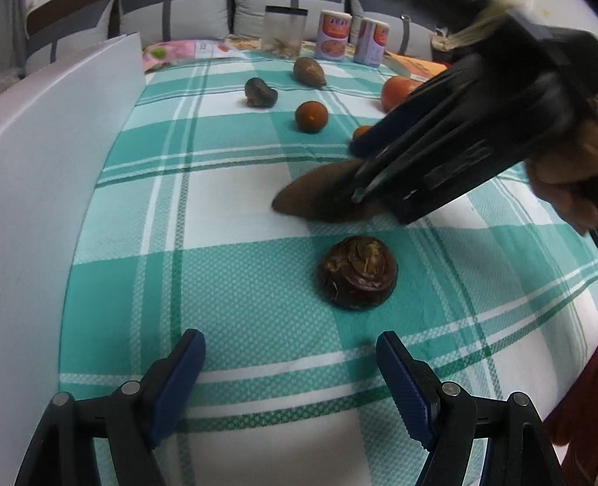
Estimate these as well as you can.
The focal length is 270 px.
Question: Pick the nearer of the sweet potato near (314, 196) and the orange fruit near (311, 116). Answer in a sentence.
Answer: Between the sweet potato near (314, 196) and the orange fruit near (311, 116), the one that comes first in depth is the sweet potato.

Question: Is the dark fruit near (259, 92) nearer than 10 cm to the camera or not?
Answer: No

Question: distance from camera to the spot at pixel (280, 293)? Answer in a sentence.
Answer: From the viewpoint of this photo, the spot at pixel (280, 293) is 13.7 cm away.

